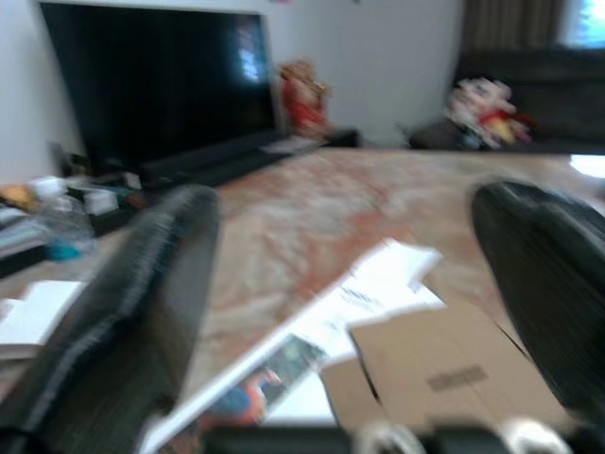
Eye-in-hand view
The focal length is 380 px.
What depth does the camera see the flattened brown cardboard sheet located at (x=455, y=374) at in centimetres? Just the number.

24.4

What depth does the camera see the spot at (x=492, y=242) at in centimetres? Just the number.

9.2

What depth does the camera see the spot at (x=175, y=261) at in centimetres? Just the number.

6.8

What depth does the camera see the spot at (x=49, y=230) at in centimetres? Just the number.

41.7

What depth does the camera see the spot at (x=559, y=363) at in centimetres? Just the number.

7.1

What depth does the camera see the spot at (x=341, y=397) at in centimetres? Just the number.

23.5

